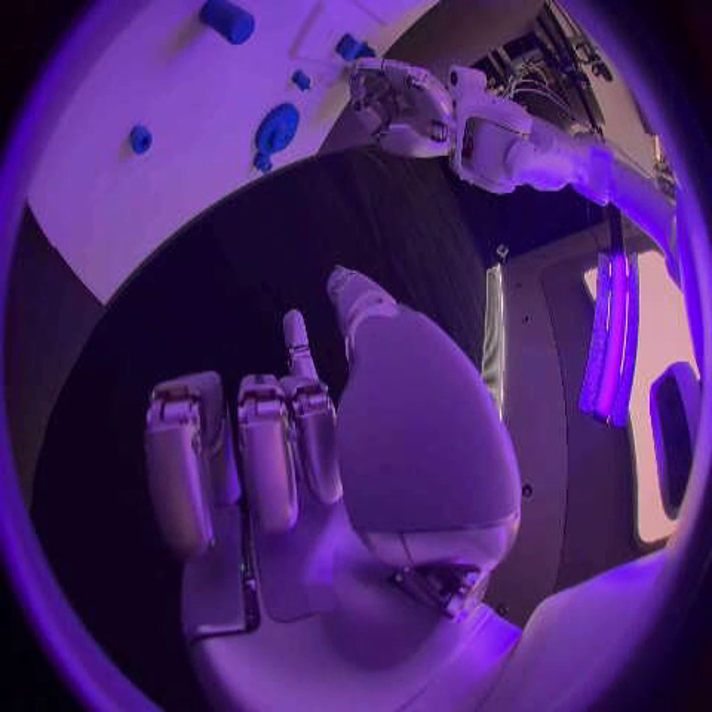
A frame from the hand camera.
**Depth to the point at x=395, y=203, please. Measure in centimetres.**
approximately 107.9cm

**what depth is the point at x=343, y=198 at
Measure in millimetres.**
approximately 788mm

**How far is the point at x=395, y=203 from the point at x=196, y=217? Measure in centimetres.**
approximately 117.5cm

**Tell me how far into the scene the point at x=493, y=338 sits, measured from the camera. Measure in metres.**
approximately 1.689m

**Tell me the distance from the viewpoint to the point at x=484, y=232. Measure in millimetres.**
approximately 2104mm

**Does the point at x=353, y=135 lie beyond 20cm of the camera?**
yep

